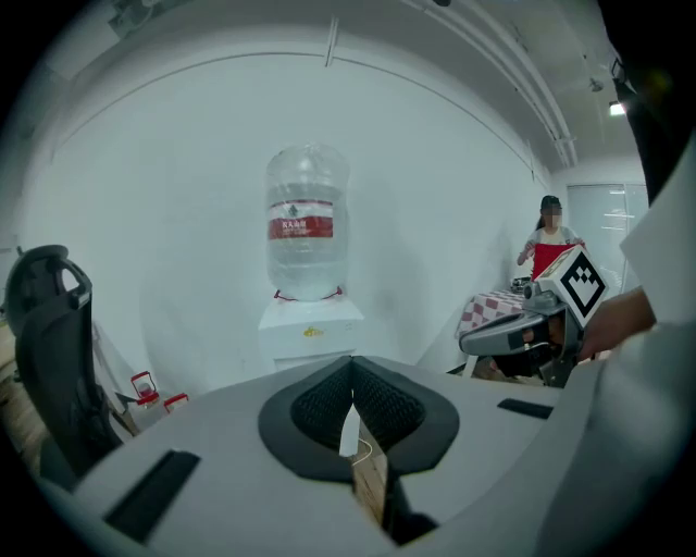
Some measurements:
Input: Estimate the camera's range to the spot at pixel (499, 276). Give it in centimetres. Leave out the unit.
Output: 108.4
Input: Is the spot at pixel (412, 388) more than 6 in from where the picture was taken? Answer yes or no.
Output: no
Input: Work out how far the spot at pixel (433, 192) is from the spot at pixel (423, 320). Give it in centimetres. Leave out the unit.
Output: 72.9
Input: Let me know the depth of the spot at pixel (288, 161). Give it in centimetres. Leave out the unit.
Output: 37.1
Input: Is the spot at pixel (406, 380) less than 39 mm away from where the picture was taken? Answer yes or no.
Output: no
